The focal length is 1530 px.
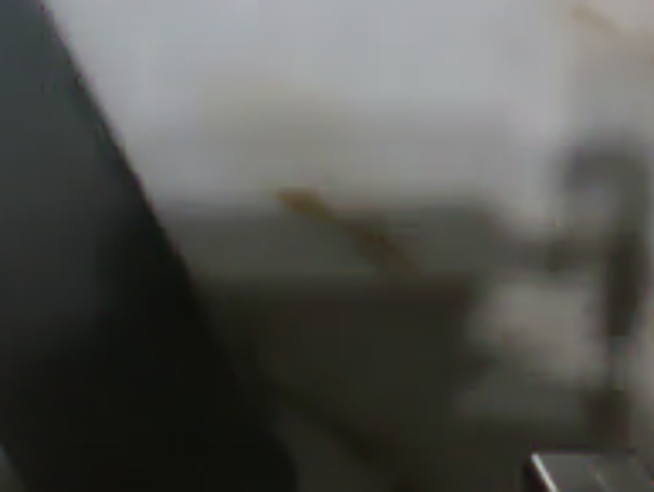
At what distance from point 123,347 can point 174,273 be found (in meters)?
0.022

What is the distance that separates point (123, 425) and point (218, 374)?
2.6cm

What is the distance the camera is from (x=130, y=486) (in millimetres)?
383

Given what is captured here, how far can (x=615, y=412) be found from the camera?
439 mm

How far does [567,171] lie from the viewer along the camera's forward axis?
425 millimetres

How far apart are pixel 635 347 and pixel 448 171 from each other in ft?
0.243

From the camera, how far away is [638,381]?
17.24 inches

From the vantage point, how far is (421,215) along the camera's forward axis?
1.394 feet

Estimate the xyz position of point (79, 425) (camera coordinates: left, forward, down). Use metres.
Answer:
(0.061, 0.379, 0.044)

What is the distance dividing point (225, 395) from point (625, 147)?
0.133 meters

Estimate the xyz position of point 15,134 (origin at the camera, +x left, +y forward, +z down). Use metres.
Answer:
(0.074, 0.362, -0.026)

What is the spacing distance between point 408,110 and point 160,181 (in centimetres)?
7.1

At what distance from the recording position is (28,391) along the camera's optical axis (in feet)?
1.232

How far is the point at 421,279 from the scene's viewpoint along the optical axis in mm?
428

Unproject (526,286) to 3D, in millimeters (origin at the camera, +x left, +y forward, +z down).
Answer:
(-56, 431, 11)

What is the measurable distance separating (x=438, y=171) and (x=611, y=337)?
0.069 meters

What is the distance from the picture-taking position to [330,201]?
42.3 centimetres

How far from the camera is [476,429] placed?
0.438 meters
